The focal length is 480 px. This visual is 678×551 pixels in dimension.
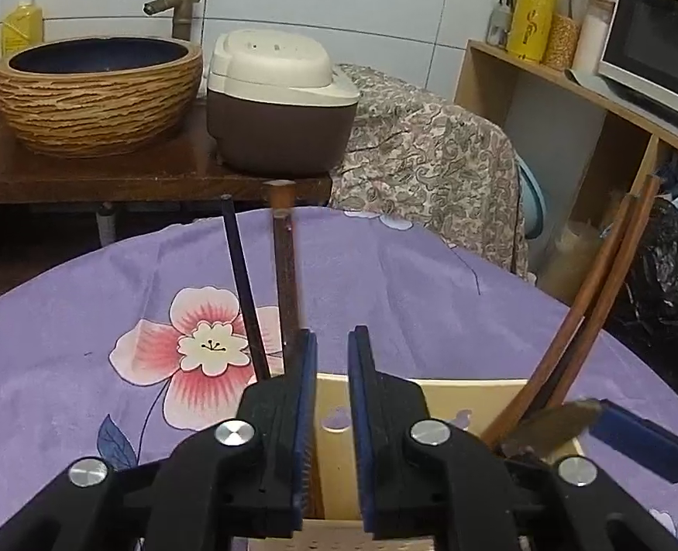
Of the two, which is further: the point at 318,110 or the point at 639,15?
the point at 639,15

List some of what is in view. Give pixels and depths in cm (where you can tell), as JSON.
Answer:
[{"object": "brown wooden chopstick", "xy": [283, 259], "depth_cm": 13.8}, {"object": "round worktop", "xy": [22, 397], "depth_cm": 30.7}, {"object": "thin dark chopstick", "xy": [243, 278]}]

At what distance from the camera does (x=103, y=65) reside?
807 millimetres

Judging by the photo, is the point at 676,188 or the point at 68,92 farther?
the point at 676,188

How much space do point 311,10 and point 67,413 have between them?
1001 millimetres

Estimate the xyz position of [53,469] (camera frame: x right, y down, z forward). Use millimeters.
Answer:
(-197, 142, 270)

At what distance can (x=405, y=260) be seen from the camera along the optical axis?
538 mm

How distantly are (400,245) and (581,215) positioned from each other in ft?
2.485

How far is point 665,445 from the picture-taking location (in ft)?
0.483

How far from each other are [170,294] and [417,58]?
97.8cm

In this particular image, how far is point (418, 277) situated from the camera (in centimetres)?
51.8

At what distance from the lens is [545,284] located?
3.724ft

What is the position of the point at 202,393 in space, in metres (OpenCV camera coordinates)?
(-0.107, 0.095, 0.359)

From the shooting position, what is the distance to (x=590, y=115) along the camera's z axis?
0.995 metres

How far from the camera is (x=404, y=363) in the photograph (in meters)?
0.422

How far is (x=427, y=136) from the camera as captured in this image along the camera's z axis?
0.744 m

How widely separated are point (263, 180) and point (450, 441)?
65.5cm
